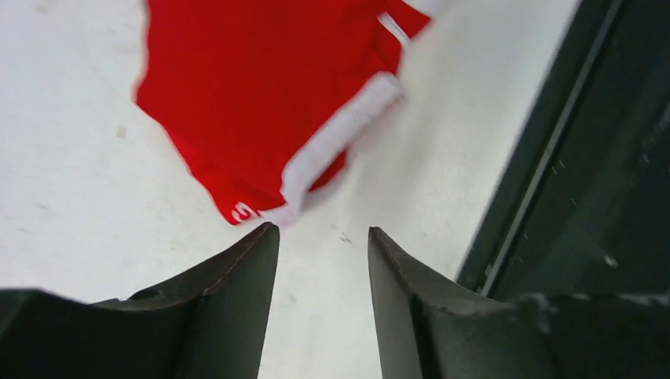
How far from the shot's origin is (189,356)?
62mm

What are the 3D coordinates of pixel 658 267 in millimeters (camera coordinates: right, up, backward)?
(278, -63, -289)

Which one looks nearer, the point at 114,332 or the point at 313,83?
the point at 114,332

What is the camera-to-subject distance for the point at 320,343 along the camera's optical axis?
0.346 m

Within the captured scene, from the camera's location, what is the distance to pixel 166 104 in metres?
0.311

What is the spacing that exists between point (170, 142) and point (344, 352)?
26.9 cm

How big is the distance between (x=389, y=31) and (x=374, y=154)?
0.335 feet

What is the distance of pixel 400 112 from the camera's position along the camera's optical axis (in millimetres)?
294

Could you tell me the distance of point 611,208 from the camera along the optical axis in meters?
0.286

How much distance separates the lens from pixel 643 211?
28.3 cm

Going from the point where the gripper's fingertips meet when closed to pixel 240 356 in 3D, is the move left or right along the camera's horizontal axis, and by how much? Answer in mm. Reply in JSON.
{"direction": "left", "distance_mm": 21}

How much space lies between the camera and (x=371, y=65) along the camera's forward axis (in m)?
0.281

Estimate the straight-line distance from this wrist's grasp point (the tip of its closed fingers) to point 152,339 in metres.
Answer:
0.101

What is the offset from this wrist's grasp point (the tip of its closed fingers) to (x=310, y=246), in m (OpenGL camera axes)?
(-0.016, -0.034, -0.178)

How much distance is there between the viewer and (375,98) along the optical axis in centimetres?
28.8

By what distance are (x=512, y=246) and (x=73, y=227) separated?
1.434 feet

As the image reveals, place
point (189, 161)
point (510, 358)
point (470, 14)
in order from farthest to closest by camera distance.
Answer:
point (189, 161)
point (470, 14)
point (510, 358)

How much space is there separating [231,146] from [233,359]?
0.244 meters

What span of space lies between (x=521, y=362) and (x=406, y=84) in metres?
0.280

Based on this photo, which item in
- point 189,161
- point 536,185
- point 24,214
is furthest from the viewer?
point 24,214

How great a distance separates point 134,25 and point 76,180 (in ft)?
0.541

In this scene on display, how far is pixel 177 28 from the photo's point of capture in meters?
0.295

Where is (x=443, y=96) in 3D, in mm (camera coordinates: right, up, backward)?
(93, 82, -287)

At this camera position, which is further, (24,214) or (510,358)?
(24,214)

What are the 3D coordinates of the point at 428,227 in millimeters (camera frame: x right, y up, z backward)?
(87, -31, -310)

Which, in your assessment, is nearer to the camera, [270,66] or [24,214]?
[270,66]

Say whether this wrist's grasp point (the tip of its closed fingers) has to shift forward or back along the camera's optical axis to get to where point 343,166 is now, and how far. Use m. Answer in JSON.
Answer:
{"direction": "forward", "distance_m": 0.159}
